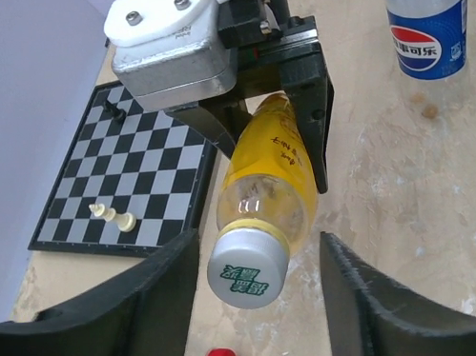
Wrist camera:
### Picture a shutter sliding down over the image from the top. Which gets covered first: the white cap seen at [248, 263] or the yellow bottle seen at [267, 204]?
the yellow bottle

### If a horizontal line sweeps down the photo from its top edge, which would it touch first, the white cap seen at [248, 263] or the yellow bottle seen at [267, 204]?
the yellow bottle

